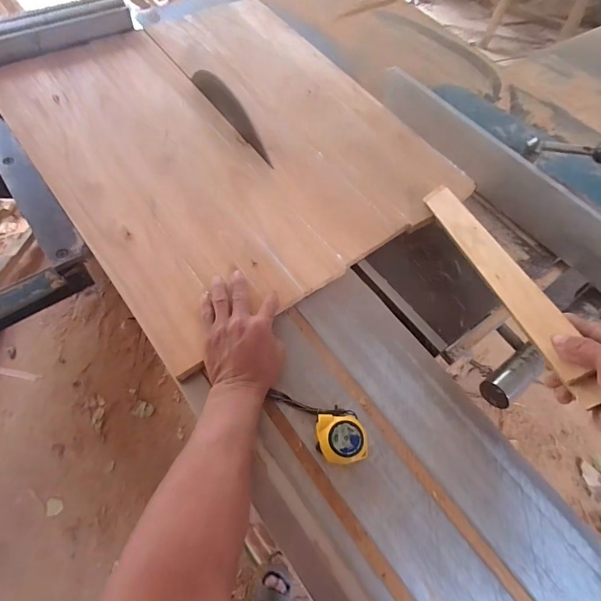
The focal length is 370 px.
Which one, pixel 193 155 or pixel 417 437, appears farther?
pixel 193 155

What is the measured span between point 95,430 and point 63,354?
1.101 ft

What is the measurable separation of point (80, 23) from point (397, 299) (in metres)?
0.82

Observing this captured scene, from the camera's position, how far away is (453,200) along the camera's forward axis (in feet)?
1.86

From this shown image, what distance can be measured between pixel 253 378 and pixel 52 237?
399 millimetres

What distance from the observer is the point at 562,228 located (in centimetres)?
59.3

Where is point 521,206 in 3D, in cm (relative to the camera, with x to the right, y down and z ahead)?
(37.8, -16.0, 63.1)

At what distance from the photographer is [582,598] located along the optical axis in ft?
1.28

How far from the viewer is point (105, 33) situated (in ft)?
2.65

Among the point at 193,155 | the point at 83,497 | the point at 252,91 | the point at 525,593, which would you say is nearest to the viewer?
the point at 525,593

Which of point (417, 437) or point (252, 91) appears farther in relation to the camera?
point (252, 91)

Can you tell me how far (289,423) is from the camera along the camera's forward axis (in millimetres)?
461

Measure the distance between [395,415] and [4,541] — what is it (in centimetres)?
136.5

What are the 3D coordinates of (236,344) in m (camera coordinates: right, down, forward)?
(-0.076, 0.053, 0.440)

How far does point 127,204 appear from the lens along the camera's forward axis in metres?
0.59

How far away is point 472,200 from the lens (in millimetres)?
675

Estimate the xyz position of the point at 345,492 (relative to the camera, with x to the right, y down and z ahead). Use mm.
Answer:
(54, 229, 427)

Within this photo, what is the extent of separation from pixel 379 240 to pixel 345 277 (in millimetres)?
84

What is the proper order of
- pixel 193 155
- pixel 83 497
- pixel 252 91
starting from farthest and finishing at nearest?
1. pixel 83 497
2. pixel 252 91
3. pixel 193 155

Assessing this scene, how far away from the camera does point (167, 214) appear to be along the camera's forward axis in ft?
1.91

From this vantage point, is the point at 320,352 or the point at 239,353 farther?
the point at 320,352

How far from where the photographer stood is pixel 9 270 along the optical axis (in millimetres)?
1543

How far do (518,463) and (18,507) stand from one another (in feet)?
4.80
